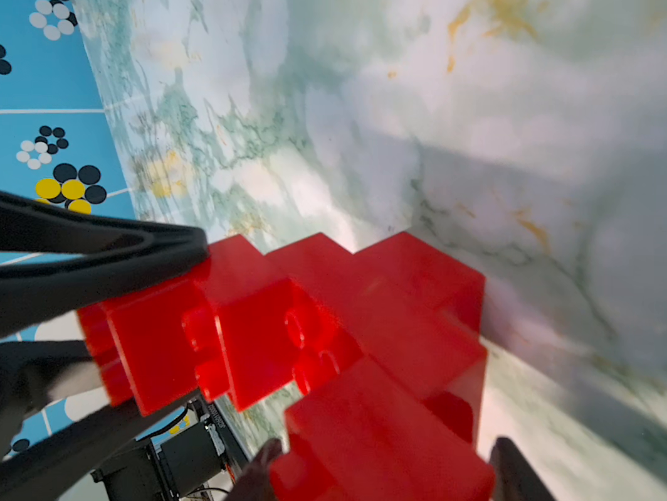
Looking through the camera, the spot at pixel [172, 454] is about 523 mm away.
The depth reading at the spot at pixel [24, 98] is 576 mm.
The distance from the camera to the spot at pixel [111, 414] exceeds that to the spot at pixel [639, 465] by 38 mm.
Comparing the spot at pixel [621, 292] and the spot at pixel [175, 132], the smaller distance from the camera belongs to the spot at pixel [621, 292].
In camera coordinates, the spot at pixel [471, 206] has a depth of 98 mm.
